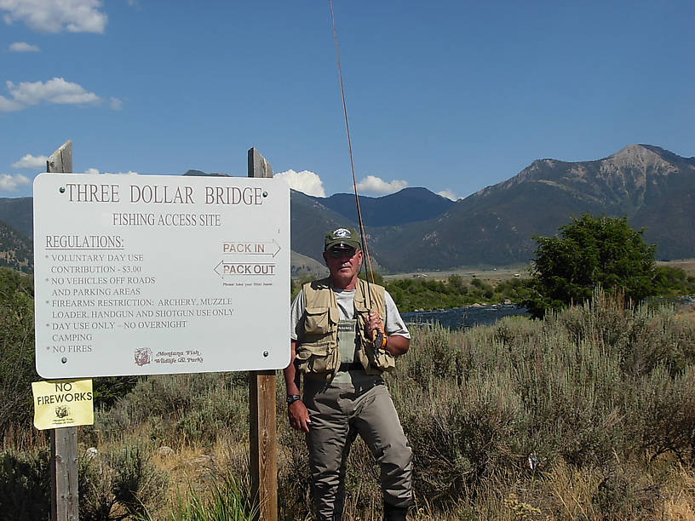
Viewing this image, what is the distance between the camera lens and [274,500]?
319cm

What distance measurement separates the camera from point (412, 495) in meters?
3.75

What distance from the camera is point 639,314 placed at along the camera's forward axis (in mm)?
7539

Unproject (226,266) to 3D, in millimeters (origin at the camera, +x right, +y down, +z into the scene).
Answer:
(-636, 29, 3059)

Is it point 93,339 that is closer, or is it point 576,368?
point 93,339

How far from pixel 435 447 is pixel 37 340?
9.20 feet

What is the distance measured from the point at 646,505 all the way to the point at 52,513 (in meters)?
3.42

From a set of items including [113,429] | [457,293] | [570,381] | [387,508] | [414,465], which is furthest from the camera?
[457,293]

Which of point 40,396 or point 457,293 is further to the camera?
point 457,293

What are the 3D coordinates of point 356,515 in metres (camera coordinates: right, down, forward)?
(0.06, 1.76, 4.01)

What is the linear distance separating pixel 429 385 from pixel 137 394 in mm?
4054

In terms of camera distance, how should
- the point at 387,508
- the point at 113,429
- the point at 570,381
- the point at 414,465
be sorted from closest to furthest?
the point at 387,508
the point at 414,465
the point at 570,381
the point at 113,429

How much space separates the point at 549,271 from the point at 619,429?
37.1ft

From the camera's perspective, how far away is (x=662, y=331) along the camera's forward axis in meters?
7.47

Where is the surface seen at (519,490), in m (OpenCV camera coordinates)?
(1.17, 1.56, 3.92)

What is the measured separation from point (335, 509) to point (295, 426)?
579 mm

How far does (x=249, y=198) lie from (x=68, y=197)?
0.88 meters

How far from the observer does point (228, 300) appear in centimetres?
306

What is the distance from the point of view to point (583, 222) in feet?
52.5

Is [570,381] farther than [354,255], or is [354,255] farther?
[570,381]

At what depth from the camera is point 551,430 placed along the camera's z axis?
4.60 m

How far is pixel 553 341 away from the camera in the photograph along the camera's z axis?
6531 mm

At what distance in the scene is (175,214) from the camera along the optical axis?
9.82 feet
